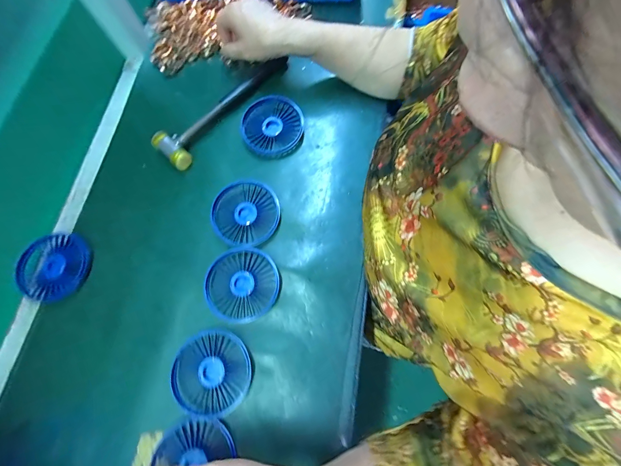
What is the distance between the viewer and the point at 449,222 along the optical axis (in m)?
0.208

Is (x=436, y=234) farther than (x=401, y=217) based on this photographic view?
No

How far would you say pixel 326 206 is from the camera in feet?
1.262

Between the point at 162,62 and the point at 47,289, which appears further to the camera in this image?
the point at 162,62

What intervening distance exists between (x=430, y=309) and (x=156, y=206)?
1.198 feet

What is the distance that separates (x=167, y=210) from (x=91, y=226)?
3.79 inches

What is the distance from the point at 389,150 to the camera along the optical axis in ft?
0.958

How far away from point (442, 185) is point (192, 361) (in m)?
0.314

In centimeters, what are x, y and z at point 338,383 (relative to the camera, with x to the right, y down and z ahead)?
(3.2, 17.0, 32.1)

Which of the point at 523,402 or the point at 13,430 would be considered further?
the point at 13,430

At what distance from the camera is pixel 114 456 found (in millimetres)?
311

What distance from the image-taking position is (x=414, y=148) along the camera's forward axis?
0.260 metres

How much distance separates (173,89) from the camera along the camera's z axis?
1.458 feet

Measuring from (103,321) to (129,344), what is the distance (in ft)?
0.142

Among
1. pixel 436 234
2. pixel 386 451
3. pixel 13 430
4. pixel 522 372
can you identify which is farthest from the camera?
pixel 13 430

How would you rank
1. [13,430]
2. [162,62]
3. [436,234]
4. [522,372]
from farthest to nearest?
[162,62], [13,430], [436,234], [522,372]

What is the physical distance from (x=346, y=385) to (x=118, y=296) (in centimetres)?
29.9

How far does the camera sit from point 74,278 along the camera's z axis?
0.357 m

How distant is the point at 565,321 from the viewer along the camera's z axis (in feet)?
0.492

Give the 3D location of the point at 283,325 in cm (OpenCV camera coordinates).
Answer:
(-3.2, 10.9, 33.5)

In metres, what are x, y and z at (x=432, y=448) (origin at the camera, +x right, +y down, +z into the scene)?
(0.118, 0.207, 0.273)

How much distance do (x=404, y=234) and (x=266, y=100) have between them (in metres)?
0.285

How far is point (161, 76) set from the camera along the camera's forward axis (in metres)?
0.446
